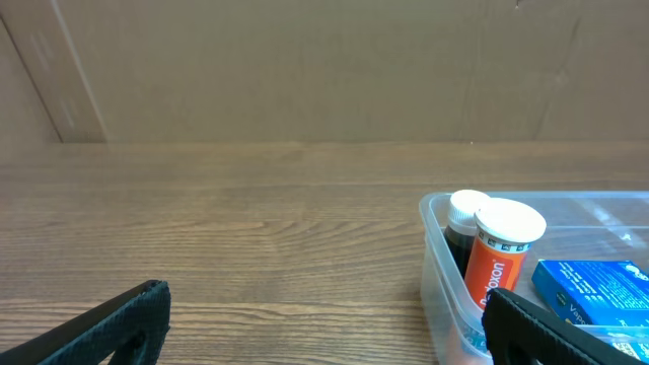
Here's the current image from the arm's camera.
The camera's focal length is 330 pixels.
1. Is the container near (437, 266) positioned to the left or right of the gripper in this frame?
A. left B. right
B.
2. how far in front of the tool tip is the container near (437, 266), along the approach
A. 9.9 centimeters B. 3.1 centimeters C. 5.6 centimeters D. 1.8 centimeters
A.
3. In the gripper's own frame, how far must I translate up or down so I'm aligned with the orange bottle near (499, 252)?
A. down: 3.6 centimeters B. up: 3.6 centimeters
A.
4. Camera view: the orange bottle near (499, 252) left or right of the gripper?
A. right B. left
A.
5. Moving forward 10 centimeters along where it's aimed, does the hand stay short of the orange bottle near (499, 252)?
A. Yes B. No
B.
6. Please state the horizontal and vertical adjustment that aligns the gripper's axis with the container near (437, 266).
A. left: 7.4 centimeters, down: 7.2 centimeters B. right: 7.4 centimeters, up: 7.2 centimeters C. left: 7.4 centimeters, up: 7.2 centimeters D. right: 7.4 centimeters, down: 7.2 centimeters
D.
